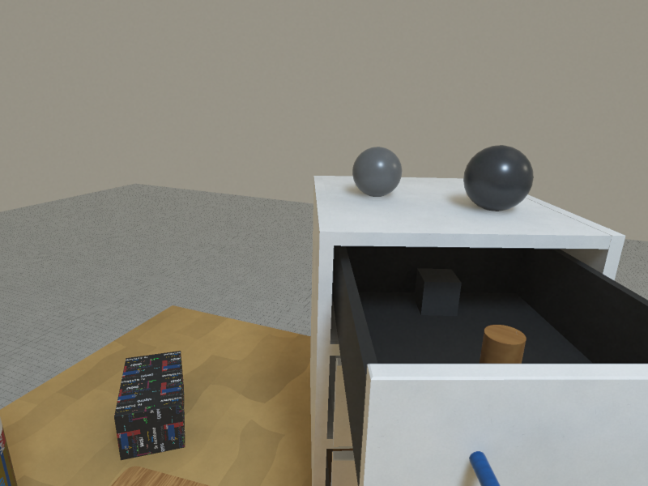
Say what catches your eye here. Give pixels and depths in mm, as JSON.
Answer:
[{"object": "ball", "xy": [377, 172], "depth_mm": 470}, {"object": "box", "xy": [151, 406], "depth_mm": 547}]

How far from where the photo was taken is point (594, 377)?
0.657 feet

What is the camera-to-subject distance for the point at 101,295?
8.611ft

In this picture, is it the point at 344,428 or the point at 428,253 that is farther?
the point at 428,253

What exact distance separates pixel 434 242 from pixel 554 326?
169 mm

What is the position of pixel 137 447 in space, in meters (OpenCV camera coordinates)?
(-0.237, 0.260, 0.551)

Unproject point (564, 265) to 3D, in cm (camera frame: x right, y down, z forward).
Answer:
(23.0, 2.1, 41.4)

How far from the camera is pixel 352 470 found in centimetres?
42.8

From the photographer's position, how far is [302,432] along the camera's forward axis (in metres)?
0.61

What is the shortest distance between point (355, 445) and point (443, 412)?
3.23 inches

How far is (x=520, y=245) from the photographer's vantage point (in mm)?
373

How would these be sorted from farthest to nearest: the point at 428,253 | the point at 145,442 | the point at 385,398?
the point at 145,442
the point at 428,253
the point at 385,398

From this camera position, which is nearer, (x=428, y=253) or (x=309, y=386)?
(x=428, y=253)

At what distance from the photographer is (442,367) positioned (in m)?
0.20

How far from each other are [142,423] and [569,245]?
521mm

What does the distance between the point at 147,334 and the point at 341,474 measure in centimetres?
55.4

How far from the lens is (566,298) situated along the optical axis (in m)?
0.41

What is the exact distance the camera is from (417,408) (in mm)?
201
